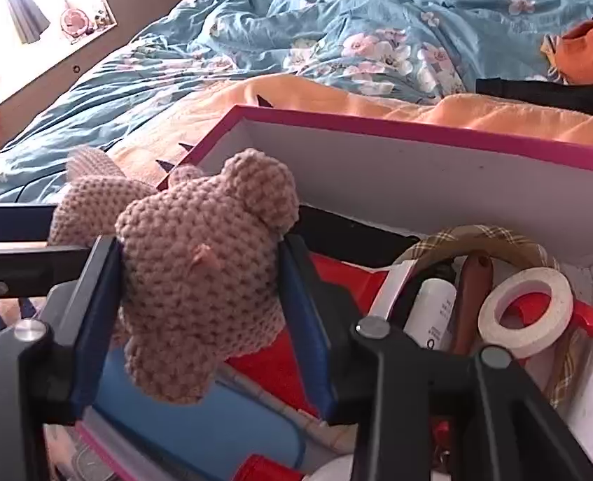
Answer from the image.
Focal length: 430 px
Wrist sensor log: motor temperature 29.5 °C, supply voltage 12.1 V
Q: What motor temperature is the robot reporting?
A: The motor temperature is 29.5 °C.
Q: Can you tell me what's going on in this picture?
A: A robot gripper is holding a pinkish crocheted stuffed toy over an open box of assorted items, with a bed covered in floral bedding behind it.
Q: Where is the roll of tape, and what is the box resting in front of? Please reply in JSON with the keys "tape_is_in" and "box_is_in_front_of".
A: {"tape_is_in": "the open box", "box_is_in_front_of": "the blue floral bedding"}
Q: Distance of the point at (426, 135) from the lens?
A: That's 251 millimeters.
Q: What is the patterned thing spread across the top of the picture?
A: It is blue bedding with a floral print.
